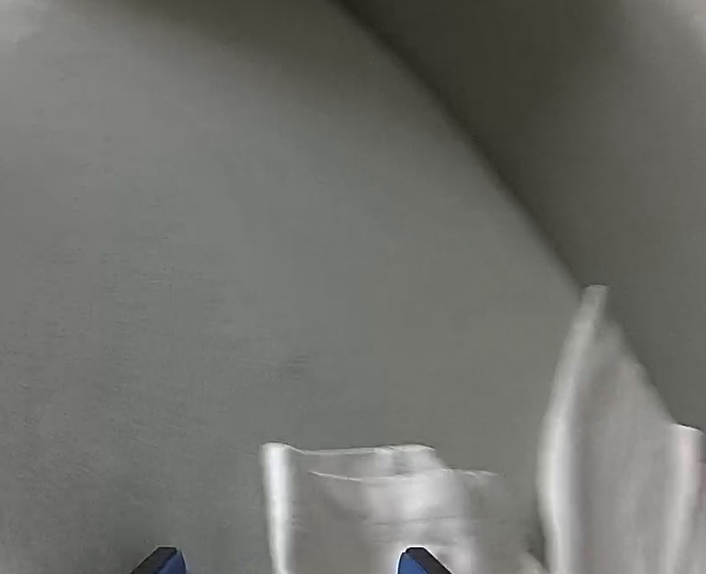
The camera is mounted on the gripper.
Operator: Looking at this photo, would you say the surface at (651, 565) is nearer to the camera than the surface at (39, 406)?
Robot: No.
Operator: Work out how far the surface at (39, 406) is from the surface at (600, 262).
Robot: Best guess: 53.0 centimeters.
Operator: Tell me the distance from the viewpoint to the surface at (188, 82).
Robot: Its depth is about 28.6 centimeters.
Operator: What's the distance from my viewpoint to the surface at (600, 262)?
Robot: It's 57.1 centimeters away.
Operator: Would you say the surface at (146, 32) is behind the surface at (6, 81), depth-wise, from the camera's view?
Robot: Yes.
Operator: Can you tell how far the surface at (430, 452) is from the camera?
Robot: I'd say 25.9 centimeters.
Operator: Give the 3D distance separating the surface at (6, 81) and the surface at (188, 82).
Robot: The distance is about 9.8 centimeters.
